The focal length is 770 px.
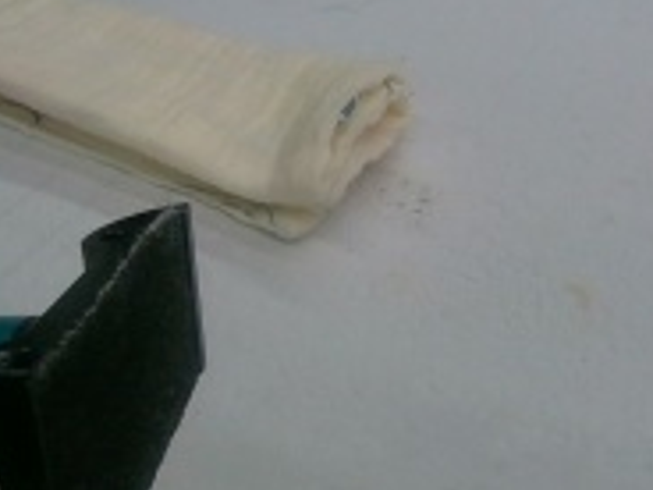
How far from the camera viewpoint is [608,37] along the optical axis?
0.305 m

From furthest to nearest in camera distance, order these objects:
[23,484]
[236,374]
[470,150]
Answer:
[470,150], [236,374], [23,484]

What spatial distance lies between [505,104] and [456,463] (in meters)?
0.146

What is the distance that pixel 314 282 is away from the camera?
0.709 ft

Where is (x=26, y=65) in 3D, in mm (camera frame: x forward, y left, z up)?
(261, 98, 59)

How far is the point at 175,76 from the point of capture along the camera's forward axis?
0.861ft

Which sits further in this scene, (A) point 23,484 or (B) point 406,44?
(B) point 406,44

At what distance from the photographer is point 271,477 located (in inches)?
6.90

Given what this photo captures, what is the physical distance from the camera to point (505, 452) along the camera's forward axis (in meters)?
0.176

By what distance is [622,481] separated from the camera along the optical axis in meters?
0.169

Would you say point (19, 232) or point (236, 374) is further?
point (19, 232)

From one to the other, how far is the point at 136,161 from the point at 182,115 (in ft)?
0.074

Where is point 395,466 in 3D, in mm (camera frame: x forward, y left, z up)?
(175, -16, -50)

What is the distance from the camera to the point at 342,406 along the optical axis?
0.187 m

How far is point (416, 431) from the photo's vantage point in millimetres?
181

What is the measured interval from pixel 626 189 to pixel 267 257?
4.51 inches

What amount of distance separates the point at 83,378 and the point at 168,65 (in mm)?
208

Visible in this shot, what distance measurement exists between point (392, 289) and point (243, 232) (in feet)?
0.161

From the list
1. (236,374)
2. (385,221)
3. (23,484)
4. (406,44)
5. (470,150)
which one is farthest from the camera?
(406,44)

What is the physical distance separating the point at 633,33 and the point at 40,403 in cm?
30.0

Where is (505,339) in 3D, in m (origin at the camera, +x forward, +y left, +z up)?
(0.198, -0.047, -0.024)

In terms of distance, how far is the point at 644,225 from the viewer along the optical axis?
226mm

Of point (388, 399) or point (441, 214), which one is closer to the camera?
point (388, 399)
